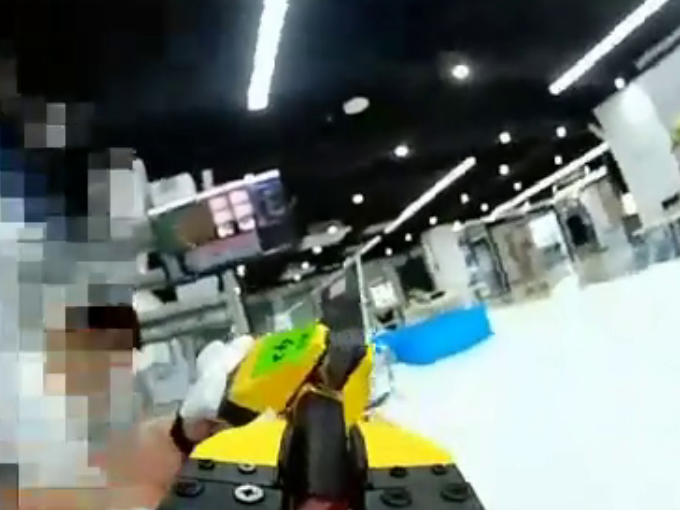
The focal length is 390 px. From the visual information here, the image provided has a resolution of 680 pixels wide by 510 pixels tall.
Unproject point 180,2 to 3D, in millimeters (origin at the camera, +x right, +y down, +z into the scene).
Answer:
(-1051, -1651, 2051)

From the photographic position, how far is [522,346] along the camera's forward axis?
679 millimetres

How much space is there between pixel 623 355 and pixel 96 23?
3.036 meters

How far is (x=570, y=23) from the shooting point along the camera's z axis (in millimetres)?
2871

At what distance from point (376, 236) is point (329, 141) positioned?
5.966ft

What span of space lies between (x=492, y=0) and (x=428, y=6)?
58.1 cm

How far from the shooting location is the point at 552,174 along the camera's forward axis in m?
5.173

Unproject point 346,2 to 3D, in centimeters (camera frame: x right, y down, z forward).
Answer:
(5.7, -182.9, 244.4)

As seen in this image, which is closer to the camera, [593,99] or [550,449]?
[550,449]

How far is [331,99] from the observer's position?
3.527 meters

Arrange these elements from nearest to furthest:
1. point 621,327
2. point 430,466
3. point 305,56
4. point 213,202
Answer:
point 430,466 < point 621,327 < point 213,202 < point 305,56

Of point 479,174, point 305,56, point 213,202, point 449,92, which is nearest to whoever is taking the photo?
point 213,202

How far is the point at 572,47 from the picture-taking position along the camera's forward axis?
3.236m

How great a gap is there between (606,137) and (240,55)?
16.003ft

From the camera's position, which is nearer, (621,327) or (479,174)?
(621,327)

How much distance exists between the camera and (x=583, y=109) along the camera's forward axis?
450.9 cm

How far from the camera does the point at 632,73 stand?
3.706 meters

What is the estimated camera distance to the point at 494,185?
17.475ft

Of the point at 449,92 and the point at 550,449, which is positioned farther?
the point at 449,92

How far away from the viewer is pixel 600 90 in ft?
13.473

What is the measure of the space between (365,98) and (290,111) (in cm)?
74.2

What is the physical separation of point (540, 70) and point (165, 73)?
148.27 inches

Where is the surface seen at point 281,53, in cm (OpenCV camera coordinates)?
(-46.2, -159.2, 280.3)
